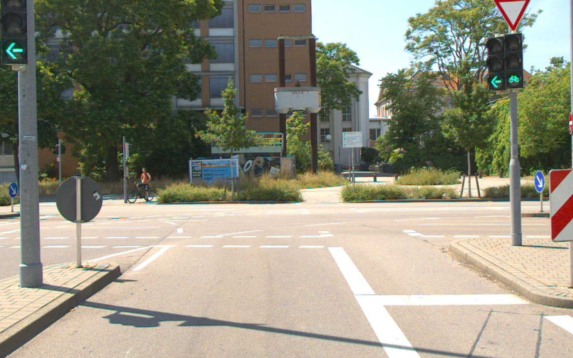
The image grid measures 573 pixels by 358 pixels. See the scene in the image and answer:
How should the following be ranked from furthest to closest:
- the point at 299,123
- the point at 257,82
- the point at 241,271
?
the point at 257,82, the point at 299,123, the point at 241,271

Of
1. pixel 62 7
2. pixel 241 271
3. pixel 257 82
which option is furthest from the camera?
pixel 257 82

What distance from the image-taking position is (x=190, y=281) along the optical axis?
852 cm

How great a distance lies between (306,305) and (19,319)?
9.20ft

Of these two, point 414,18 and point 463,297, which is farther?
point 414,18

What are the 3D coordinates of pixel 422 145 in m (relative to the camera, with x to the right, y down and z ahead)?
(13.38, -3.12, 65.70)

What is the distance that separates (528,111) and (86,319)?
3738cm

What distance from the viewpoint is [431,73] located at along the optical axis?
66.2 metres

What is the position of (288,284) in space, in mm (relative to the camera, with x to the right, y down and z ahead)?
(25, 1233, 8316)

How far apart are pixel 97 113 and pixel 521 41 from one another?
42.9 meters

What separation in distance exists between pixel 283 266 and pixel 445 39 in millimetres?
57412

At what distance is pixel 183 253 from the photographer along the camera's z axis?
36.6ft

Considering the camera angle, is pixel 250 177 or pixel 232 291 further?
pixel 250 177

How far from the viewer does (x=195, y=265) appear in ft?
32.4

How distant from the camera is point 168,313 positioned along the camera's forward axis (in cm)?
685

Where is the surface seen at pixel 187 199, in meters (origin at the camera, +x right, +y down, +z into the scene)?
(-5.19, 1.01, 35.40)

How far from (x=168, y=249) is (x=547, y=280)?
6490 millimetres

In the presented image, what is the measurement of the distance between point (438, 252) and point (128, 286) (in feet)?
16.2

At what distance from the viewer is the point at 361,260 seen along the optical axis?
10.0 metres

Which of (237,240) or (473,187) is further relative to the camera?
(473,187)

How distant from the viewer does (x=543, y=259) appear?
9124 mm

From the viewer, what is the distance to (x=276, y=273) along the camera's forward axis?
9.10 meters

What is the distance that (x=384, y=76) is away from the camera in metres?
71.9
